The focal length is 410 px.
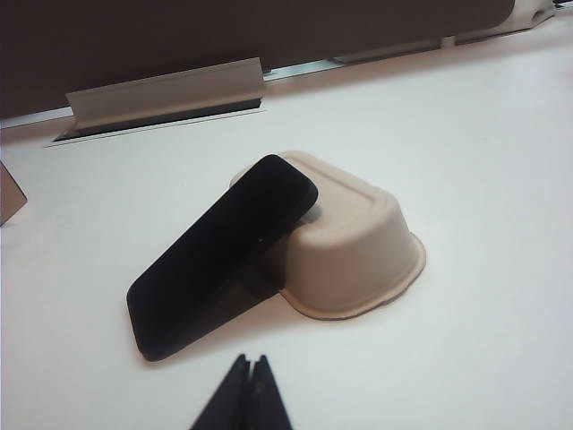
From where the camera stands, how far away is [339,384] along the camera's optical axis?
23.5 cm

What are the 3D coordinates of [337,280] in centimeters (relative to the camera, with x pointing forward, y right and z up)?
(26.9, 3.1, -4.4)

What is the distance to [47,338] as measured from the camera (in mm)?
314

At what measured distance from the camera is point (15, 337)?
1.059 feet

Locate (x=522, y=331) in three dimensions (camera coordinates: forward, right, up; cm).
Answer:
(24.0, 13.5, -6.9)

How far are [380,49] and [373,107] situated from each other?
221 mm

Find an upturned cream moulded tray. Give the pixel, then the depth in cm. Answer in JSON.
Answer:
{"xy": [359, 245], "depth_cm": 26.6}

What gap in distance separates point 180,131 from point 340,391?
1.666 ft

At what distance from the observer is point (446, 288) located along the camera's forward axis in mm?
278

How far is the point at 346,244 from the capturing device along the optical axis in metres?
0.264

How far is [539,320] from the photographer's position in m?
0.244

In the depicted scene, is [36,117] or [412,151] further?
[36,117]

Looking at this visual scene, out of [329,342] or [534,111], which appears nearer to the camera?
[329,342]

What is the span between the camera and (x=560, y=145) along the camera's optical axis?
1.289 feet

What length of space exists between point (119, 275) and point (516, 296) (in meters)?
0.312

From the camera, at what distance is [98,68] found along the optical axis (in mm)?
755

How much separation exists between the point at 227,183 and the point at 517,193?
11.42 inches

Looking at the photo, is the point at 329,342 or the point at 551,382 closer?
the point at 551,382
